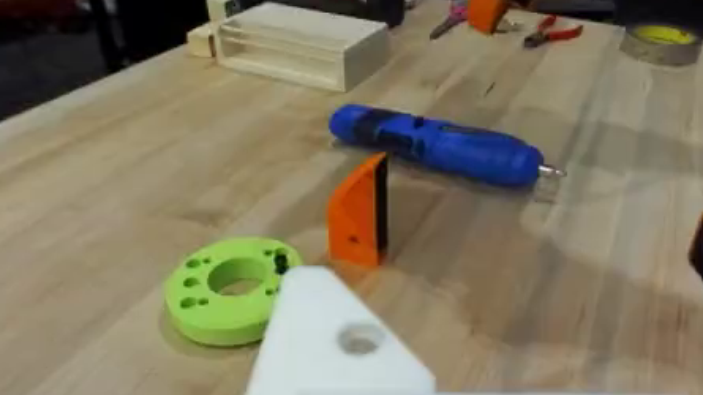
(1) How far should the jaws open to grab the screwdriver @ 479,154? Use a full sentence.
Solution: The real-world width of the screwdriver @ 479,154 is close to 4.1 centimetres.
